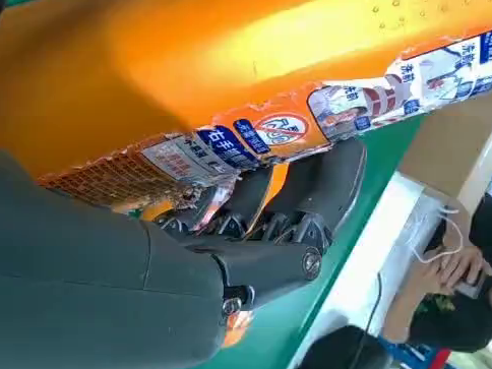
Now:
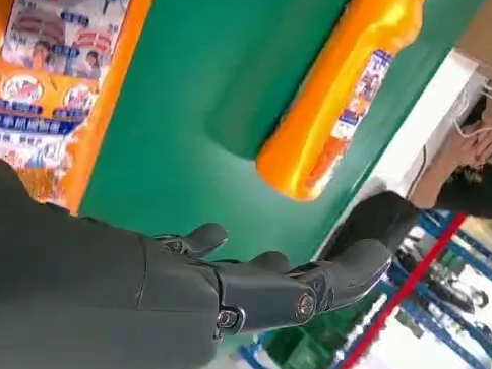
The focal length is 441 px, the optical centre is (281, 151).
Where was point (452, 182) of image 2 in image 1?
[425, 312]
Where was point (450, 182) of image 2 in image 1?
[423, 312]
